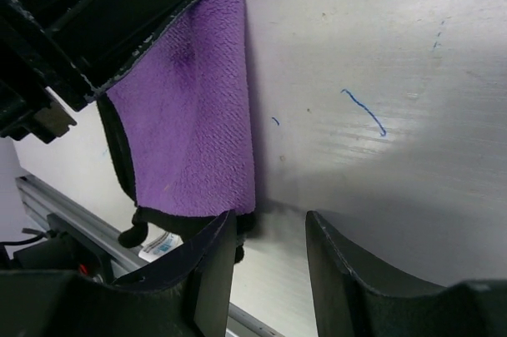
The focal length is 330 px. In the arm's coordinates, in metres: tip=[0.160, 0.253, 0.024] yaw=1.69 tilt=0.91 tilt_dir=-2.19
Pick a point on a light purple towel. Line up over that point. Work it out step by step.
Light purple towel: pixel (180, 103)
Spot straight below the gripper: (292, 209)
Gap right in the image ≈ -0.066 m
Gap up in the image ≈ 0.048 m
Image right, in the arm's axes = (cos(yaw), sin(yaw)) = (cos(1.69), sin(1.69)) = (-0.119, 0.993)
Image up, in the arm's axes = (-sin(yaw), cos(yaw)) = (-0.993, -0.119)
Move = gap right * image right + gap up * image up = -0.066 * (-0.119, 0.993) + 0.048 * (-0.993, -0.119) = (-0.040, -0.071) m
Target = tip + move = (0.160, 0.253) + (-0.040, -0.071) = (0.120, 0.182) m
Length of the move = sqrt((-0.040)^2 + (-0.071)^2) = 0.081 m
Lined up before the move (within 0.02 m)? 0.081 >= 0.02, so no
